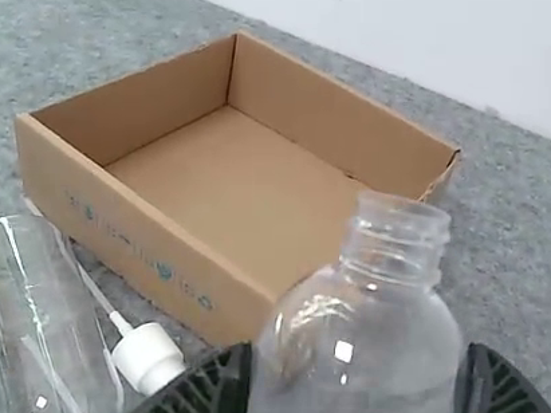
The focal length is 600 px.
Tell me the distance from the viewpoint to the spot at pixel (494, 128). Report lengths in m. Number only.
0.450
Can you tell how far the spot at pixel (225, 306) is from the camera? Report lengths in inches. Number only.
9.5
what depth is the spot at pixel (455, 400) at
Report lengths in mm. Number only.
120
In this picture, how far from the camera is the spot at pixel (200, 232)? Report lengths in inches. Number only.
12.4
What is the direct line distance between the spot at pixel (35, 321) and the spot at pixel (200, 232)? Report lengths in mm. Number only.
100
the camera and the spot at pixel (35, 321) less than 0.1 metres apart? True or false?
false
